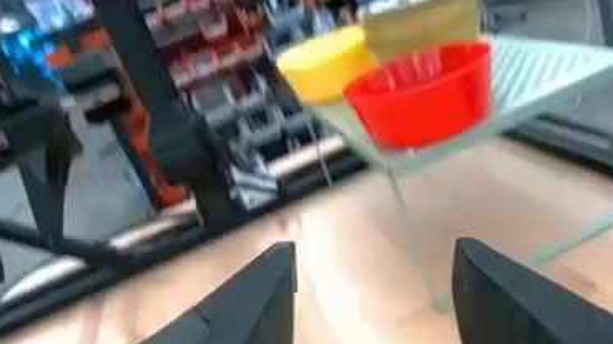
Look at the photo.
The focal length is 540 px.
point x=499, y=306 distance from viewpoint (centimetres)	8.2
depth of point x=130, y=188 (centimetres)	321.3
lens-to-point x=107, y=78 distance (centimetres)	32.4
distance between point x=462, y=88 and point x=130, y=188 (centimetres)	306.8
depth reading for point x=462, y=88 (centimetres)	37.5
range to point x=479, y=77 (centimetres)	38.0
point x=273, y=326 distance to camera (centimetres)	7.9
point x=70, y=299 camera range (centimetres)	69.0
